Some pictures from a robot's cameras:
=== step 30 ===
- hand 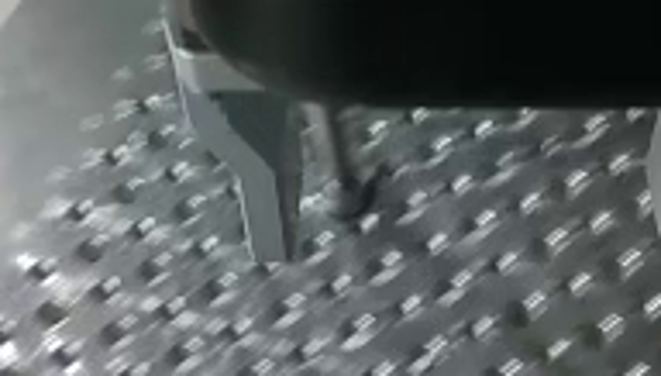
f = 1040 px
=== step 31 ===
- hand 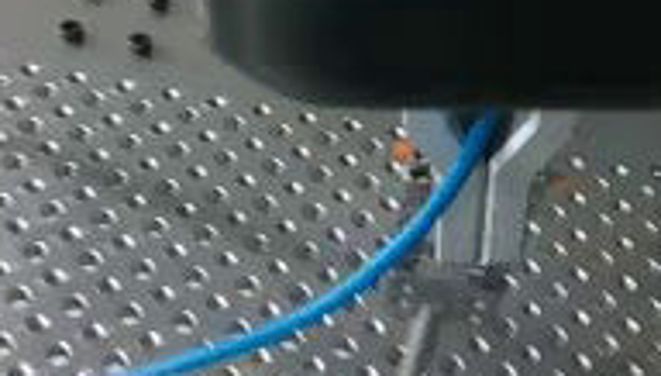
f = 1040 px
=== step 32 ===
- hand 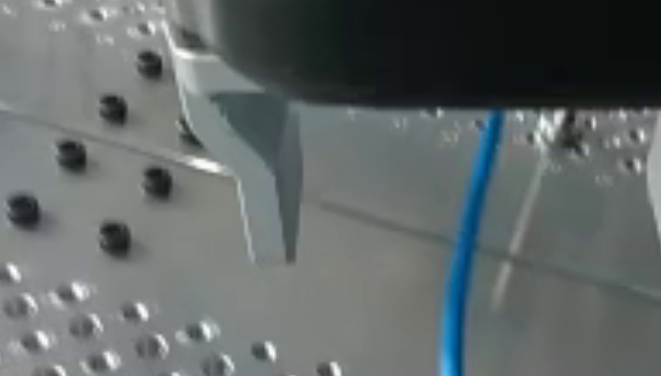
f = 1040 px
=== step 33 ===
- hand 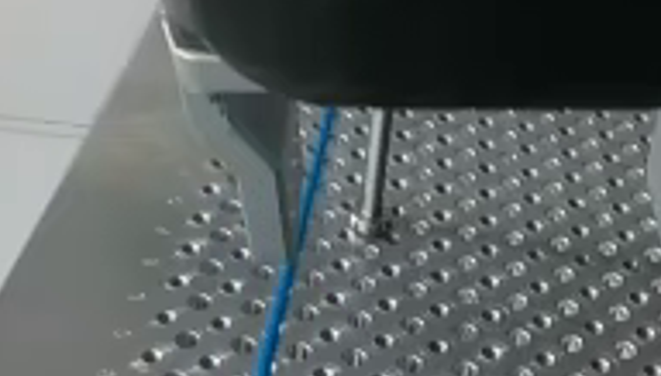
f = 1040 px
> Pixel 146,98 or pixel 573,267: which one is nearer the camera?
pixel 573,267
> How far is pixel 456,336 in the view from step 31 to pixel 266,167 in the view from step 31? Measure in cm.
10.9
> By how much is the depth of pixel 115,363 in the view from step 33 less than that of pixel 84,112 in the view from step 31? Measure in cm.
7.9
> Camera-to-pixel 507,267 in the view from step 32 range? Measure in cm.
34.4
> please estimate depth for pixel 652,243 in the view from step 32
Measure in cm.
36.2
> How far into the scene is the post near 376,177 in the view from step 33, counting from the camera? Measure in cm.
42.6
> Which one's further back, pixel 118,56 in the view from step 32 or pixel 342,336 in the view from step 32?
pixel 118,56 in the view from step 32
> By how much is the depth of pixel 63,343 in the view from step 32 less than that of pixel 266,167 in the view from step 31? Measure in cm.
14.2
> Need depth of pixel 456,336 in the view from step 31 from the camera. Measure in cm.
39.2
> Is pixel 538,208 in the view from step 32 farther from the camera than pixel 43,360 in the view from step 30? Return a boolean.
true
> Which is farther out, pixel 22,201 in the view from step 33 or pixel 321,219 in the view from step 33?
pixel 22,201 in the view from step 33
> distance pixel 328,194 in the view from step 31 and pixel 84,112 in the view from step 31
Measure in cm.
10.9
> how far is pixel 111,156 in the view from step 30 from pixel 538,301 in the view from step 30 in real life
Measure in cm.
13.2
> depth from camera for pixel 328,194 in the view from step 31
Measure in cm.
42.9
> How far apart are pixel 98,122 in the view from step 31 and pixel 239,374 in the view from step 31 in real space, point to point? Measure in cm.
13.3
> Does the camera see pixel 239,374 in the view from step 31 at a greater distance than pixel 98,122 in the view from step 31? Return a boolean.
false
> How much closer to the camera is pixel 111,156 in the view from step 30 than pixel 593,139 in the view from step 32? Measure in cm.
9.2
